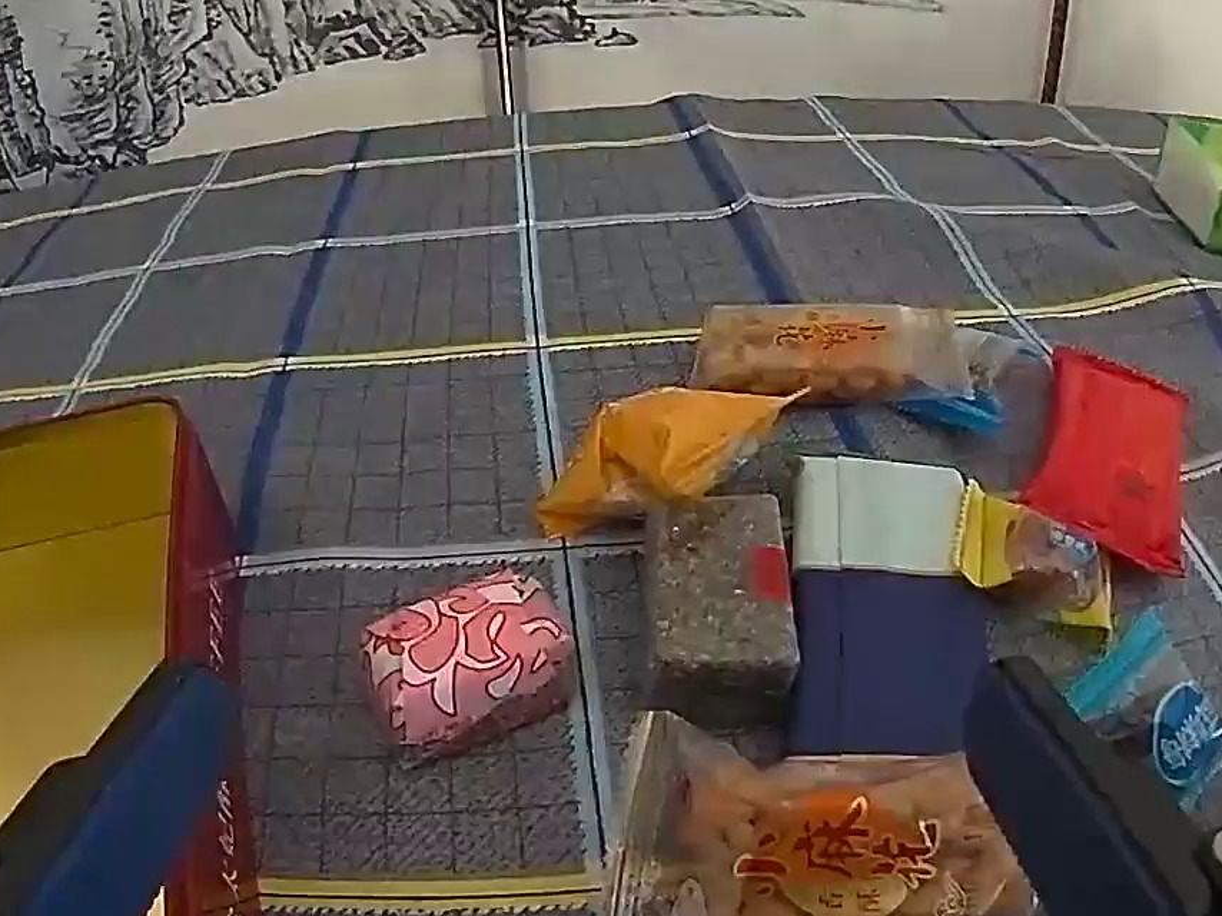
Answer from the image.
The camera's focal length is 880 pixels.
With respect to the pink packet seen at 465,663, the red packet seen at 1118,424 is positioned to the right in the frame.
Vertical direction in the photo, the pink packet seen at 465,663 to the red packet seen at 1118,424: up.
